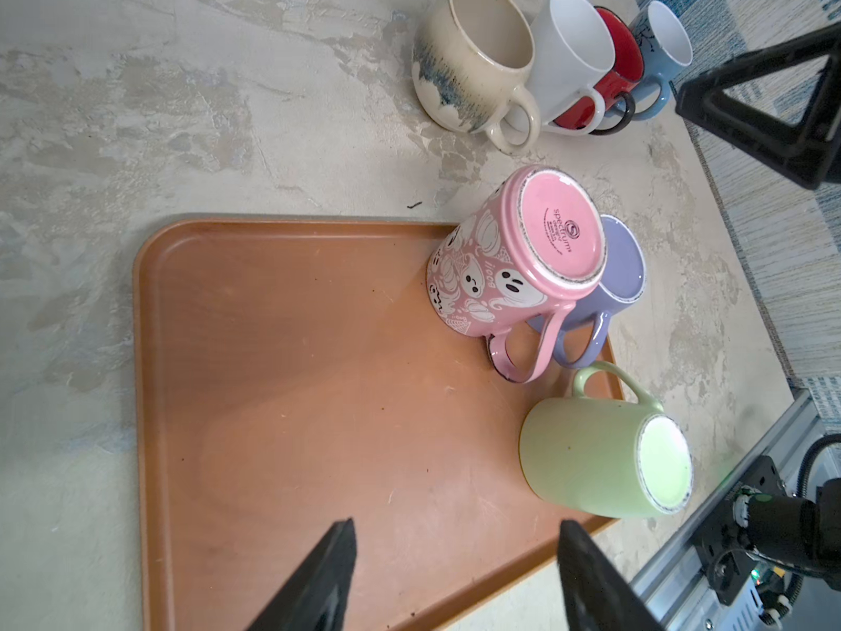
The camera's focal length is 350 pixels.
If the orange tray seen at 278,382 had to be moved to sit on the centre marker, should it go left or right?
right
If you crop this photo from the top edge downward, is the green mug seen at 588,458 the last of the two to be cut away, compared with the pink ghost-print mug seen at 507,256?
yes
